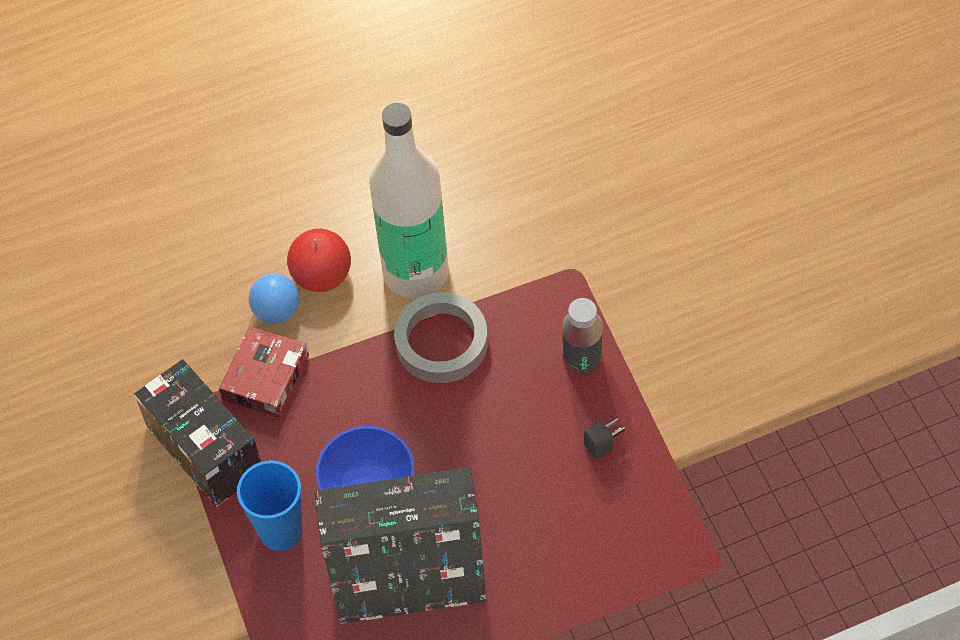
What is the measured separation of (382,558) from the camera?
80.00 inches

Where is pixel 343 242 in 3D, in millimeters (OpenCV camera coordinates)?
(-154, -87, 2337)

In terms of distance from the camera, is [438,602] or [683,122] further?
[683,122]

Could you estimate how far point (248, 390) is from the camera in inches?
89.40

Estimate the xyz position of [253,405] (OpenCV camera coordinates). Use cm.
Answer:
(-24.9, 9.4, 227.9)

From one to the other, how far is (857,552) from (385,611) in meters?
0.992

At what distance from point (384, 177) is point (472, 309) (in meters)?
0.214

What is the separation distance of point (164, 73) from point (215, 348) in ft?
1.308

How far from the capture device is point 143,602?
217.8 centimetres

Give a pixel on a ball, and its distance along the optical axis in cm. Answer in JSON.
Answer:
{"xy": [273, 298], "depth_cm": 230.0}

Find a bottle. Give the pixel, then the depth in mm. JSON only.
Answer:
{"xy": [582, 338], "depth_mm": 2229}

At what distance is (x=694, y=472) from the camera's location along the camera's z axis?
2.985 metres

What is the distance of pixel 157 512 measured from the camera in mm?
2231

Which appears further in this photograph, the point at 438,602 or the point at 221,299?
the point at 221,299

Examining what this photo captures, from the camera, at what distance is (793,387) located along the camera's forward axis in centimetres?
227.8

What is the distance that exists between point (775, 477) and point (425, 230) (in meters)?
0.936

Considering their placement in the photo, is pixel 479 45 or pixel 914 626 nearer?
pixel 914 626

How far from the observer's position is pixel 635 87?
249.4 cm

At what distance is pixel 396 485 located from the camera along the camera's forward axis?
6.600 ft
